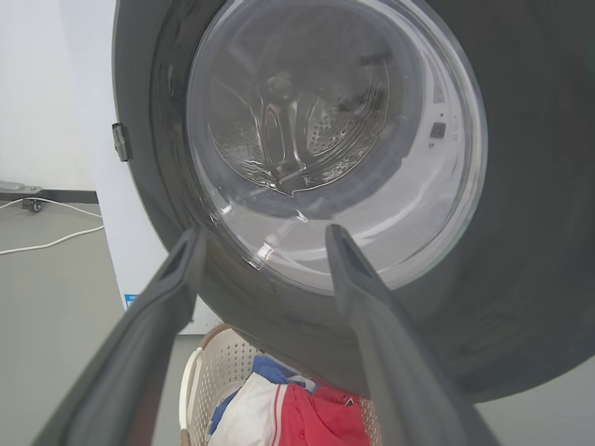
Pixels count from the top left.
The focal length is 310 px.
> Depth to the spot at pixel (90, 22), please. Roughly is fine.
Approximately 32 cm.
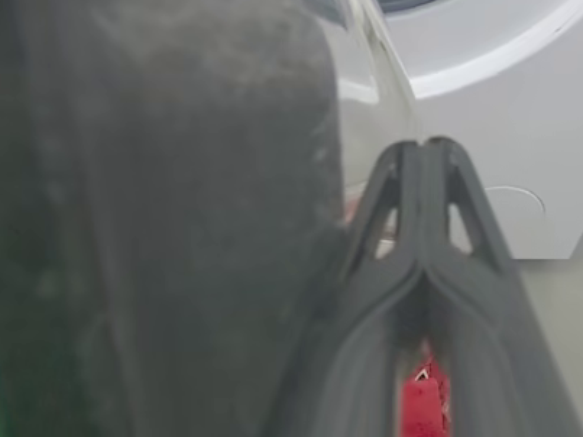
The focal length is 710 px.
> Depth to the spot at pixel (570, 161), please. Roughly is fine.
Approximately 66 cm.
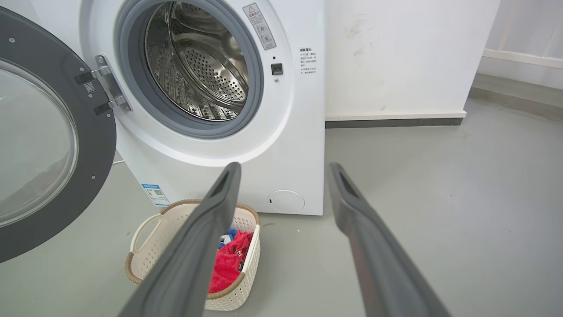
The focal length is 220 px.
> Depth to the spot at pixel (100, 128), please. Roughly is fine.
Approximately 50 cm.
